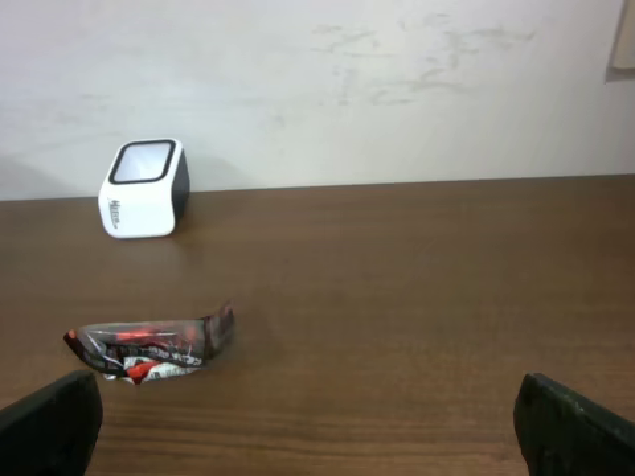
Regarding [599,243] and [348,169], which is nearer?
[599,243]

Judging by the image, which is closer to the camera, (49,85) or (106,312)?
(106,312)

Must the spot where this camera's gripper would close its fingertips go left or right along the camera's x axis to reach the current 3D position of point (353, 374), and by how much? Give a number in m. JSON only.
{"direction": "right", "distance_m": 0.029}

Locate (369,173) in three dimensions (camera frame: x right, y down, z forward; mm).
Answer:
(75, -92, 618)

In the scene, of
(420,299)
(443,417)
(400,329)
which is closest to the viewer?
(443,417)

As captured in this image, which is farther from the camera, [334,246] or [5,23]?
[5,23]

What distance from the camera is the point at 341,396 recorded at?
0.302 meters

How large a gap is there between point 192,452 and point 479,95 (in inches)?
20.31

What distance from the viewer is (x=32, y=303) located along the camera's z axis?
16.60 inches

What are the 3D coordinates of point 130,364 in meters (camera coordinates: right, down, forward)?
(-0.139, 0.094, 0.314)

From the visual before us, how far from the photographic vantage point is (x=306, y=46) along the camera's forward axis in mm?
536

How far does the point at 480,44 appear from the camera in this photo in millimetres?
524

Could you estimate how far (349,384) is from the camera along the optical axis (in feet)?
1.015

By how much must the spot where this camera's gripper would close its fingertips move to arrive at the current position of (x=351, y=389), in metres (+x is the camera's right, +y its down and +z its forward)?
(0.027, 0.073, 0.211)

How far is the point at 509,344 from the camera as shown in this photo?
334mm

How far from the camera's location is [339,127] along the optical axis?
586 mm

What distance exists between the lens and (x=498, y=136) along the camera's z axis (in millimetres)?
581

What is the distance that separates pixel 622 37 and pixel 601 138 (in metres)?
0.126

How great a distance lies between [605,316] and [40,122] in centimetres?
71.9

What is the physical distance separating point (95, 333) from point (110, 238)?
239 millimetres

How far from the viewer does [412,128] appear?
58.1 centimetres

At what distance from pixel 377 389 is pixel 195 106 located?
1.479 ft

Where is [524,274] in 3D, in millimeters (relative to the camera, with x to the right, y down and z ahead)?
(196, 34, 411)

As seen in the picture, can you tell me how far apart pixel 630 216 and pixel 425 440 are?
397 millimetres

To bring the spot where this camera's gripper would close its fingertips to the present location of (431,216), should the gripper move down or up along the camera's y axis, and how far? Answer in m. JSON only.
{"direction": "up", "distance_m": 0.061}

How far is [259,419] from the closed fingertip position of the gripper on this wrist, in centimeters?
21.5

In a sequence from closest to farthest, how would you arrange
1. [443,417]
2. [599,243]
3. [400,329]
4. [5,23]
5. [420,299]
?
1. [443,417]
2. [400,329]
3. [420,299]
4. [599,243]
5. [5,23]
